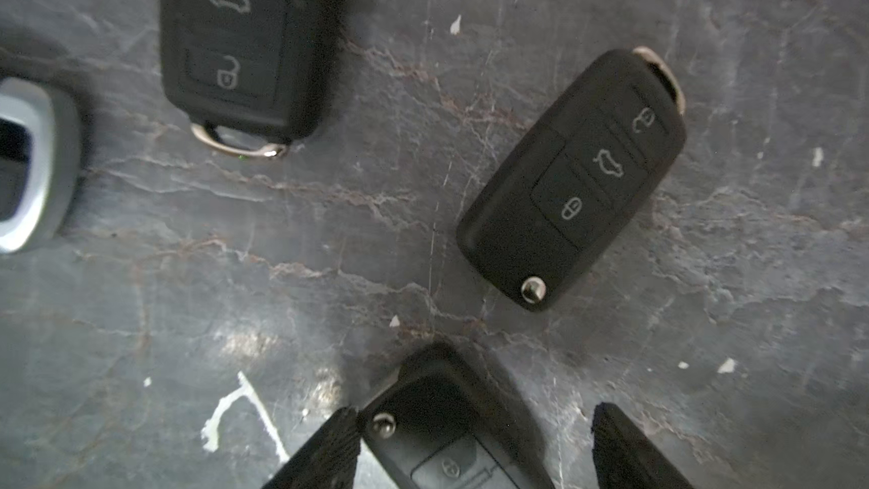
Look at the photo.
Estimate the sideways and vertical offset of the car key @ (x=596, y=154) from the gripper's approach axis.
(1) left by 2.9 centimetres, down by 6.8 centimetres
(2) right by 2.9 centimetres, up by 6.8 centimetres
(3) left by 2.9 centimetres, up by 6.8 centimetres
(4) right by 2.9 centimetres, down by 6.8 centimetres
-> 2
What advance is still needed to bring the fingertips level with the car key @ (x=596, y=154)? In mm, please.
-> 20 millimetres.
